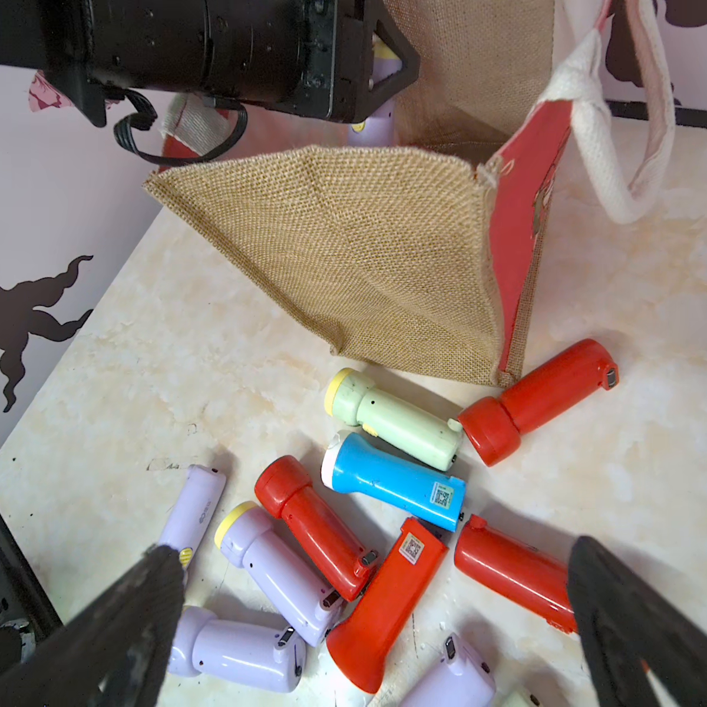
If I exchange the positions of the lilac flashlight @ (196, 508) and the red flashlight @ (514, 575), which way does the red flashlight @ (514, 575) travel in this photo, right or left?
left

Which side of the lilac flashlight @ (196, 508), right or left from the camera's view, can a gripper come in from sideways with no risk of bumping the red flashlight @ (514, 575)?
left

